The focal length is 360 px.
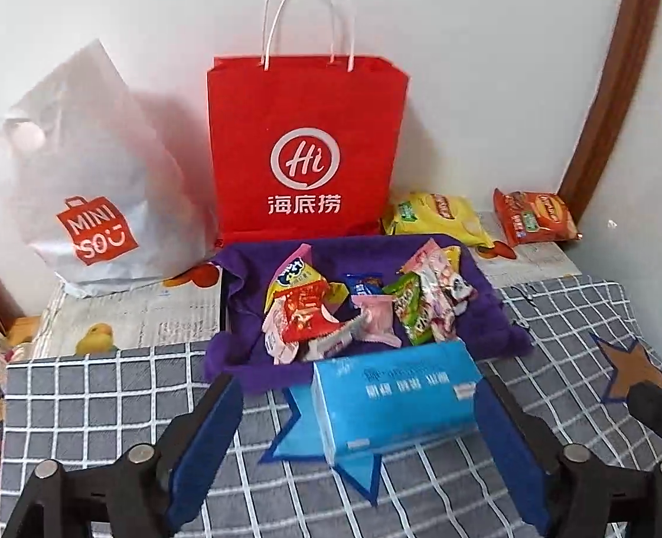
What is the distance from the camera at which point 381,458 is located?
1.009 ft

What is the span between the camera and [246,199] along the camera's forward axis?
1.502 ft

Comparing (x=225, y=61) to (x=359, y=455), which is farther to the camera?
(x=225, y=61)

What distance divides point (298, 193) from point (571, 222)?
0.553 metres

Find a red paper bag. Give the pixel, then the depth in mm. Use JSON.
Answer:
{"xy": [306, 140], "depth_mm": 417}

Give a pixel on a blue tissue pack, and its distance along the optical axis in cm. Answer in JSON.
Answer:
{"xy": [395, 400], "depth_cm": 29.5}

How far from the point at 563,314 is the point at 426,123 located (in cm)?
36.9

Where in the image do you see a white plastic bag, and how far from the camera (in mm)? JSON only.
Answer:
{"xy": [94, 181], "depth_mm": 331}

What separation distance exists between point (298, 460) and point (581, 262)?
729 millimetres

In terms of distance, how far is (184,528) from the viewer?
23.7 centimetres

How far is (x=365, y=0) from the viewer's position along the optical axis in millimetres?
389

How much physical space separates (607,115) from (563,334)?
463 mm

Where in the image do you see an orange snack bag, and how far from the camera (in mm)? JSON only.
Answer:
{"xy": [534, 222], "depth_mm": 600}

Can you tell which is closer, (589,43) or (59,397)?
(59,397)

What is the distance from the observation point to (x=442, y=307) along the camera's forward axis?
39.5 cm

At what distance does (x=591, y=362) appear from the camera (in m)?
0.392

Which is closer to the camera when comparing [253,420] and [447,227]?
[253,420]

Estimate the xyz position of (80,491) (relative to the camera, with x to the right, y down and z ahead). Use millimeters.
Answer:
(-60, 50, 57)

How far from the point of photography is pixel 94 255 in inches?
15.54

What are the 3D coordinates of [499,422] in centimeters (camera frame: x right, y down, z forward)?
(4.7, 4.3, 8.8)

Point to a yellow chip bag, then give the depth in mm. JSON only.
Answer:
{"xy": [439, 219], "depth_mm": 561}

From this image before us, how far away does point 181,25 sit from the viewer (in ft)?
1.190

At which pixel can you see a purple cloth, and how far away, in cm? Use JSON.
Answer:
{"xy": [489, 323], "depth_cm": 41.4}
